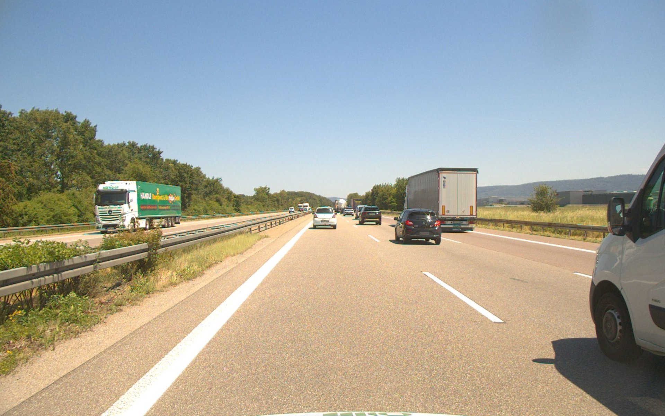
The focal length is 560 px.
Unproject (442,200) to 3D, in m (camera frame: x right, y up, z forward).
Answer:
(6.51, 0.26, 35.03)

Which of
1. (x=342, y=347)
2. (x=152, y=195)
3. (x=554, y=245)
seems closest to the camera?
(x=342, y=347)

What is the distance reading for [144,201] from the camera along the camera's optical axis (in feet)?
154

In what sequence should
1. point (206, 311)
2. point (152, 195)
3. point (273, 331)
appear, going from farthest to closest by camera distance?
1. point (152, 195)
2. point (206, 311)
3. point (273, 331)

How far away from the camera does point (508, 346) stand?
20.4 ft

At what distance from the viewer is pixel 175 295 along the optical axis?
9760 mm

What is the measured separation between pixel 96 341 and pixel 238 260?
32.6 ft

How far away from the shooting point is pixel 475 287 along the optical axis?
36.1 ft

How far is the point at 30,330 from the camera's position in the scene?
6.89 m

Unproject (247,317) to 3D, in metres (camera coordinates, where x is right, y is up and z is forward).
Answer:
(-1.25, -1.49, 7.75)

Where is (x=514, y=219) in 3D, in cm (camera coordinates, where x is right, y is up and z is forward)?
(1516, -120, 4802)

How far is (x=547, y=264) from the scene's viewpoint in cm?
1555

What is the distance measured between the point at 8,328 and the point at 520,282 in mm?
9398

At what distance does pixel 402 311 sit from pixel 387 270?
5.31 m

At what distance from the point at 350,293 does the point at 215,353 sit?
4476mm

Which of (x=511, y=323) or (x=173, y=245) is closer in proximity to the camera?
(x=511, y=323)

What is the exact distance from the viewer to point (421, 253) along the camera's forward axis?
62.0ft

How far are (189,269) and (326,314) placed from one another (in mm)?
5501

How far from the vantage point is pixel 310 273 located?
42.9 feet

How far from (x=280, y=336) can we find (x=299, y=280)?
16.2 ft

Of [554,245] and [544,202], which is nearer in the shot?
[554,245]

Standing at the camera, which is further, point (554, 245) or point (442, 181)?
point (442, 181)

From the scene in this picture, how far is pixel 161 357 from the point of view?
568 centimetres
